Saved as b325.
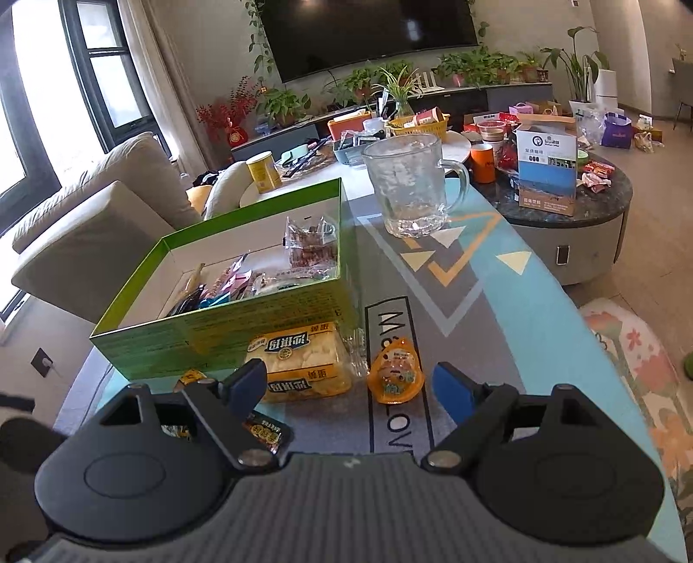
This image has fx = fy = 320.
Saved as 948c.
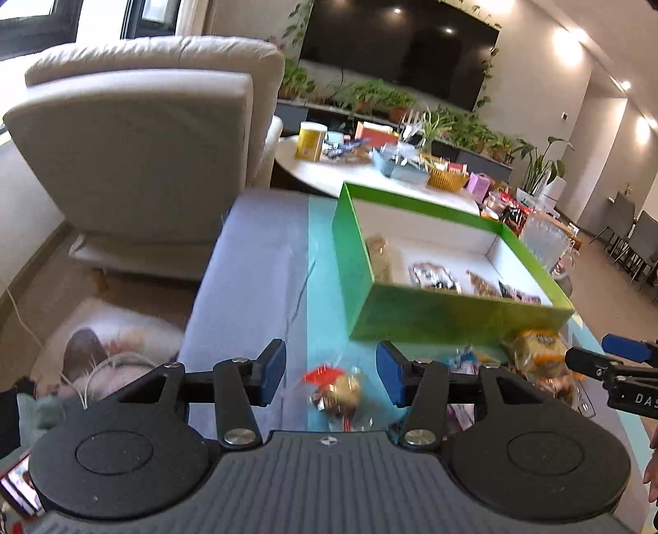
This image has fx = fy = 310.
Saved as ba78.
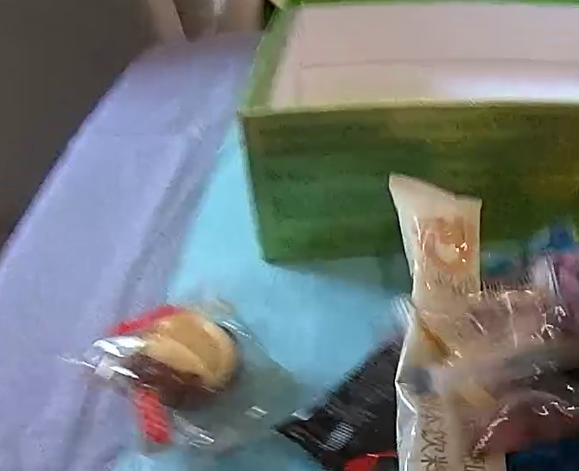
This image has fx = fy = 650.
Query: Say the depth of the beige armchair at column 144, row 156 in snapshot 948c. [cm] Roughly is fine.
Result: around 46 centimeters
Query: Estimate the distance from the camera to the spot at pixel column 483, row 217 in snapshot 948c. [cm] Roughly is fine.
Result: around 43 centimeters
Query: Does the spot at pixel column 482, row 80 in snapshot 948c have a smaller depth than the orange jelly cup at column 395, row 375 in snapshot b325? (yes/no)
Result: no
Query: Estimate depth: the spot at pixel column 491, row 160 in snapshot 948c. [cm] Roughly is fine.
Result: around 241 centimeters
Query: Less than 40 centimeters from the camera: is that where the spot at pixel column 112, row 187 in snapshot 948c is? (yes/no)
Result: no
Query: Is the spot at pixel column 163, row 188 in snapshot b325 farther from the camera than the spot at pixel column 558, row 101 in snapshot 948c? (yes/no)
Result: no
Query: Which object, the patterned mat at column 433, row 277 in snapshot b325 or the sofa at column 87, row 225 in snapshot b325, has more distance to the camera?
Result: the sofa
